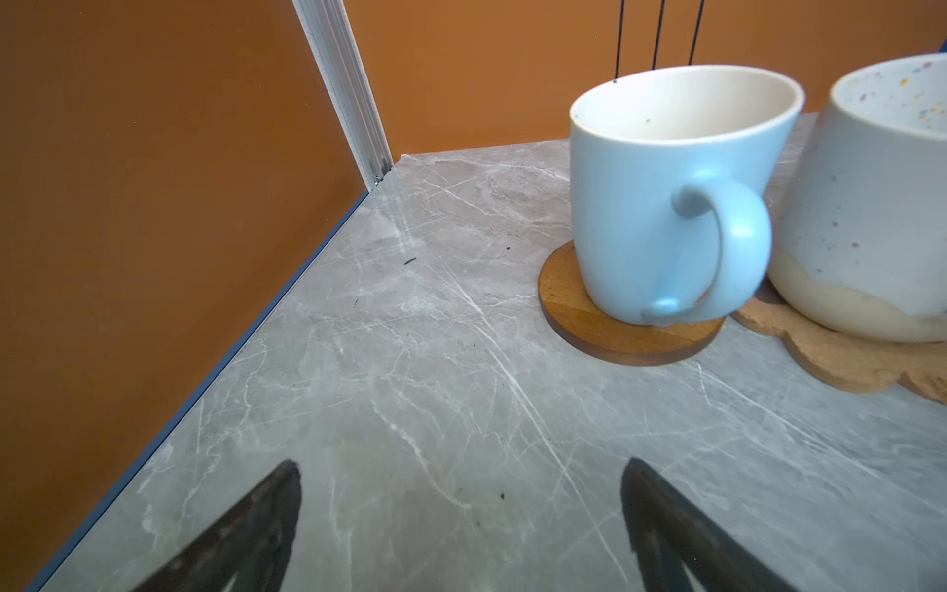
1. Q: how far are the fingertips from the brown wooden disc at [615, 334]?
Measured from the fingertips, the brown wooden disc at [615, 334] is 13.6 centimetres away.
